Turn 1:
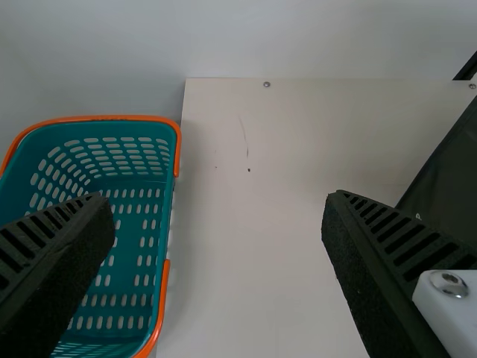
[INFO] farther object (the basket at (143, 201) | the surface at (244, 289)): the basket at (143, 201)
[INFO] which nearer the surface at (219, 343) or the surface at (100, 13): the surface at (219, 343)
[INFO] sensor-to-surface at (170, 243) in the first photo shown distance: 44.9 cm
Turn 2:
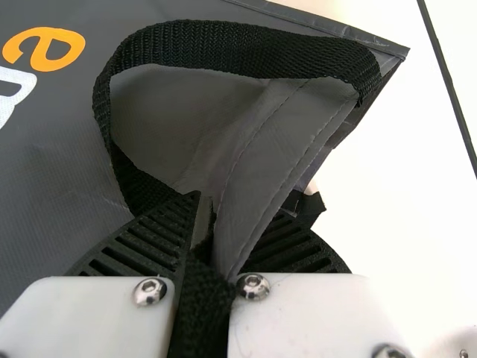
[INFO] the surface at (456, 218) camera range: 36.3 cm
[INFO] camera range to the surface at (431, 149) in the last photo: 39.6 cm
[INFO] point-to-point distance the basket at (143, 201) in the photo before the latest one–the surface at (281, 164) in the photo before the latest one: 30.9 cm
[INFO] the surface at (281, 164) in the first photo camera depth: 51.6 cm
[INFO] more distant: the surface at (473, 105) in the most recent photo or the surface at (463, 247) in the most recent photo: the surface at (473, 105) in the most recent photo
